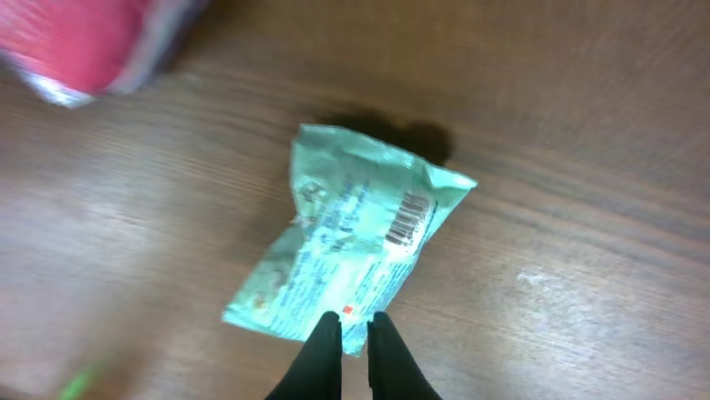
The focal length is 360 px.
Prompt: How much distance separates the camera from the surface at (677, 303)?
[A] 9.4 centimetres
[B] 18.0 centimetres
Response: [B] 18.0 centimetres

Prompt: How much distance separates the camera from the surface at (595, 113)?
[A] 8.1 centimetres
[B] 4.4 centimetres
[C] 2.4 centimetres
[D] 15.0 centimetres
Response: [D] 15.0 centimetres

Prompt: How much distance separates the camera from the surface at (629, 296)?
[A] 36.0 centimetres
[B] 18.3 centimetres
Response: [B] 18.3 centimetres

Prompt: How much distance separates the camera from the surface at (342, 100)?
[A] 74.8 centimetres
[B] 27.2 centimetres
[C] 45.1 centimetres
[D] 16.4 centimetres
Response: [D] 16.4 centimetres

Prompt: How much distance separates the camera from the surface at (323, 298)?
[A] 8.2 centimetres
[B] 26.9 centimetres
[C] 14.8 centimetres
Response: [C] 14.8 centimetres

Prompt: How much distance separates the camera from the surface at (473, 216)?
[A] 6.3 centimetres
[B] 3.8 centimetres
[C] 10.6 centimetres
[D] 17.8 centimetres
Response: [D] 17.8 centimetres

